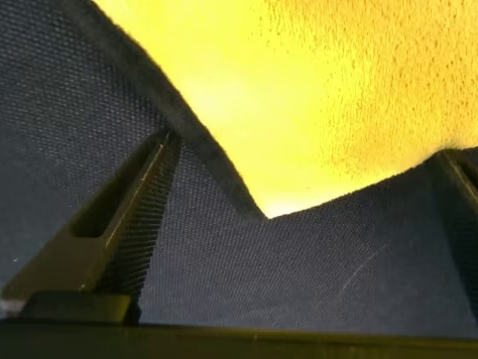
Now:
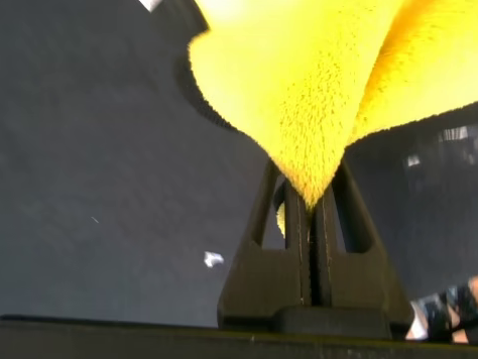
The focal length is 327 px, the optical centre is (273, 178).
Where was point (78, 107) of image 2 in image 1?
hidden
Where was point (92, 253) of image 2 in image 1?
hidden
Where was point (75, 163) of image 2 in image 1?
hidden
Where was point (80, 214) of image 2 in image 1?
hidden
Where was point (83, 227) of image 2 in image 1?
hidden
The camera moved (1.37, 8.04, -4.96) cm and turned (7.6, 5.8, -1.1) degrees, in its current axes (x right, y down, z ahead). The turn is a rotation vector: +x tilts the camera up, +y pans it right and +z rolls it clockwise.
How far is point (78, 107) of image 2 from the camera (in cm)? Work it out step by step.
Same point in image 1: hidden, so can't triangulate
Estimated depth ~ 19.4 cm
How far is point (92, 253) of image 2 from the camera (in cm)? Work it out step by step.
Same point in image 1: hidden, so can't triangulate
Estimated depth ~ 25.9 cm
